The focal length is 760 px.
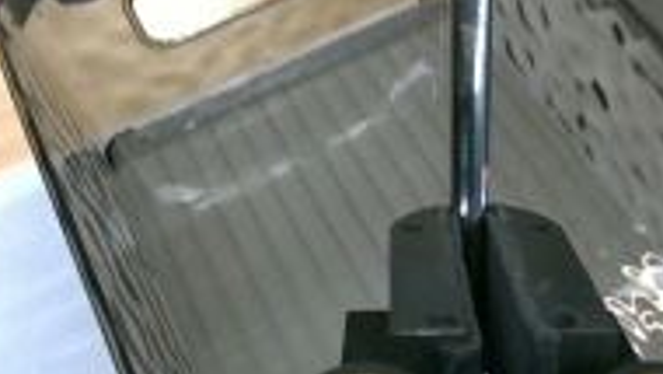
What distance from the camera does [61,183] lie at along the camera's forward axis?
196 millimetres

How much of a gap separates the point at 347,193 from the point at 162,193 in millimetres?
66

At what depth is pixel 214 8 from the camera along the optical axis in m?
0.272

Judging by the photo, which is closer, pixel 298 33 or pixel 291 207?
pixel 291 207

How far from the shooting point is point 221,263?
25.7 cm

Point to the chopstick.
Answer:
(469,8)

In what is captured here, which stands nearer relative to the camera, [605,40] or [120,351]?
[120,351]

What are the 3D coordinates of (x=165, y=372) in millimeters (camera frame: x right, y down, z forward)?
(-42, 48, 198)

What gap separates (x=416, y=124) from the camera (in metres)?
0.274

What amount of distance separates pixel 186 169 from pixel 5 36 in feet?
0.243

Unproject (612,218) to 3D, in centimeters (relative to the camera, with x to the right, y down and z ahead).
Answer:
(9.3, 1.0, 24.3)

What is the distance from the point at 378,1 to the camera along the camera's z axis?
11.71 inches

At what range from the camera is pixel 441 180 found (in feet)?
0.853

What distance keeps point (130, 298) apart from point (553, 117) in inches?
6.09

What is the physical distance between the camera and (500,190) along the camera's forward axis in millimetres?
255

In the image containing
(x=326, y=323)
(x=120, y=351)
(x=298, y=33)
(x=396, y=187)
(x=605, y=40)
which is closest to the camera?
(x=120, y=351)

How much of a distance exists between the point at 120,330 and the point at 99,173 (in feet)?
0.327

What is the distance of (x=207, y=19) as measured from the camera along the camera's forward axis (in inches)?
10.79
